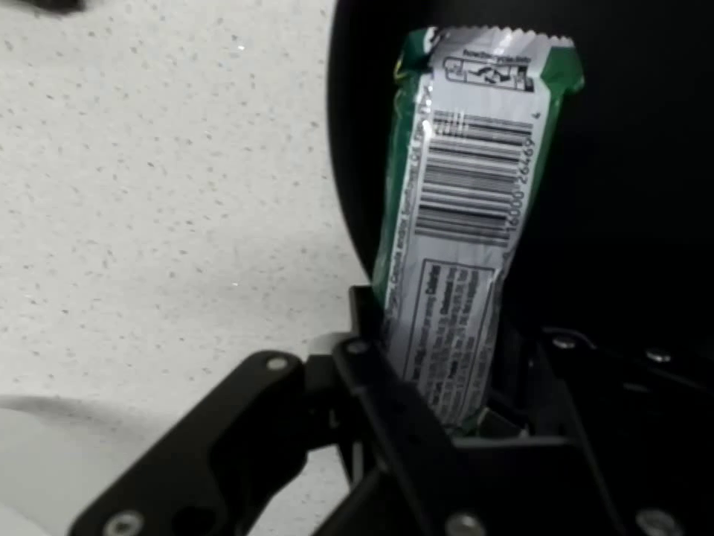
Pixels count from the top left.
Depth of the flat green-and-silver foil-wrapped snack bar @ (474, 179) from the viewer in cm?
14.1 cm
Which is farther out, pixel (393, 251) or pixel (128, 405)?
Pixel (128, 405)
What's the depth of pixel (272, 61) in this frame in cm?
23.2 cm
